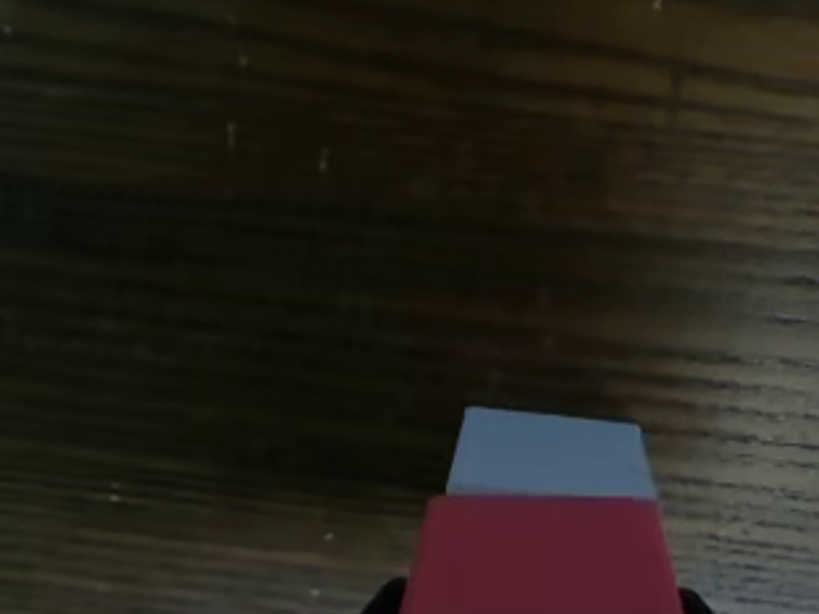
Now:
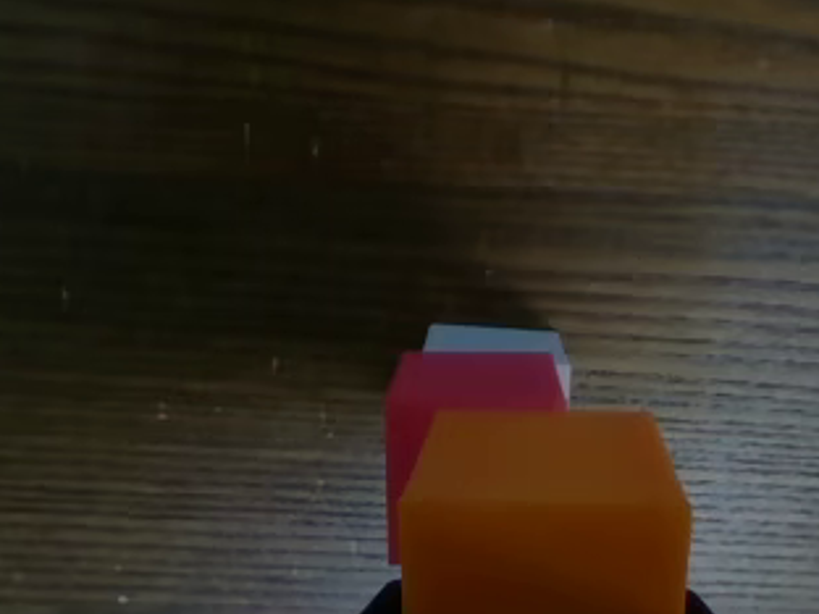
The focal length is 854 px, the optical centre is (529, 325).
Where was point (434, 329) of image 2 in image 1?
[472, 412]
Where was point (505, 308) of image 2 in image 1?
[569, 390]
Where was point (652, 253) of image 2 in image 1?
[776, 329]
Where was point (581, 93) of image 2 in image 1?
[696, 103]
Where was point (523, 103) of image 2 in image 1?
[614, 114]
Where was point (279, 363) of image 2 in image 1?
[266, 442]
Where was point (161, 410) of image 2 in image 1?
[114, 490]
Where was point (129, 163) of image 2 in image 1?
[73, 171]
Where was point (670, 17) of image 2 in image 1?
out of view
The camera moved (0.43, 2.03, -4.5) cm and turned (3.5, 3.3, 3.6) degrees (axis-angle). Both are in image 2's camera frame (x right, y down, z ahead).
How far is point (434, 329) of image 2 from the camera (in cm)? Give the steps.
In image 1: (472, 412)
Lens distortion: small
Without the rotation = (472, 412) rotated by (-3.5, -3.3, -3.6) degrees = (429, 471)
Disparity in y = 471 - 329 = 142 px
Pixels from centre = 471 - 325 = 146 px
Depth = (focal length * move down - pixels from centre * move ahead) / disparity = (854 * 2.03 - 146 * (-4.5)) / 142 = (1733.62 - (-657)) / 142 = 2390.62 / 142 = 16.8 cm
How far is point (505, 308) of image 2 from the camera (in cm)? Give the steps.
In image 1: (569, 390)
Lens distortion: small
Without the rotation = (569, 390) rotated by (-3.5, -3.3, -3.6) degrees = (526, 442)
Disparity in y = 442 - 308 = 134 px
Pixels from centre = 442 - 325 = 117 px
Depth = (focal length * move down - pixels from centre * move ahead) / disparity = (854 * 2.03 - 117 * (-4.5)) / 134 = (1733.62 - (-526.5)) / 134 = 2260.12 / 134 = 16.9 cm
